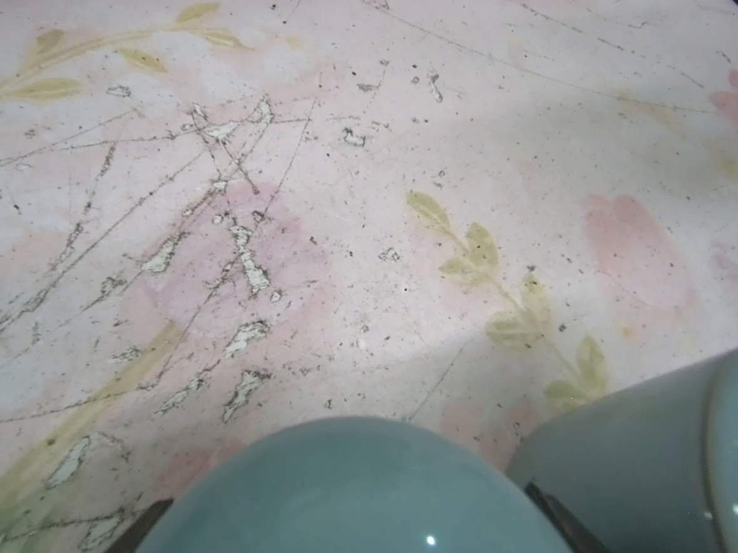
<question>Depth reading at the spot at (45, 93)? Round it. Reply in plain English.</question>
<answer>Its depth is about 0.18 m.</answer>
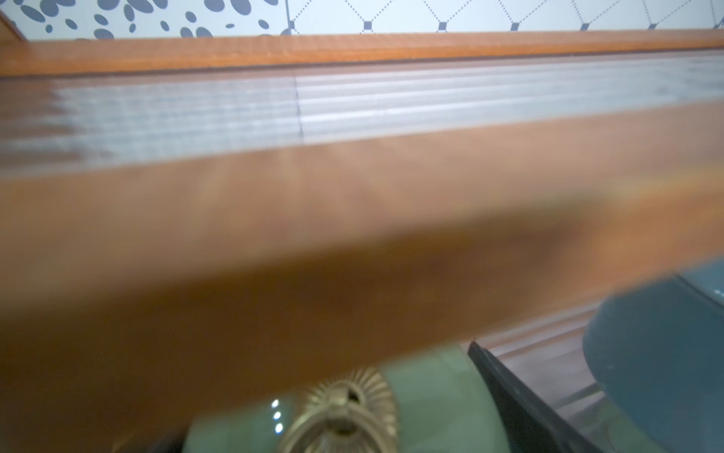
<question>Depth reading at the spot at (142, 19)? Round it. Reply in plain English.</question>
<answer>Its depth is about 0.22 m.</answer>
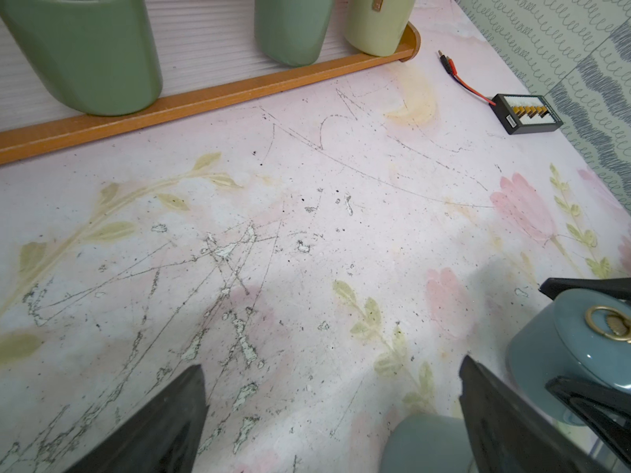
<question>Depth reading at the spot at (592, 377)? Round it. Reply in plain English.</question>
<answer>Its depth is about 0.16 m.</answer>
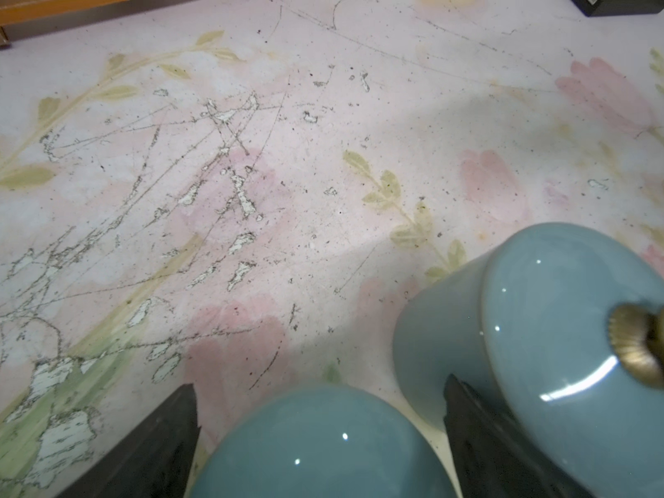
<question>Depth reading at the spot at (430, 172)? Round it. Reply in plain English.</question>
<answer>Its depth is about 0.22 m.</answer>
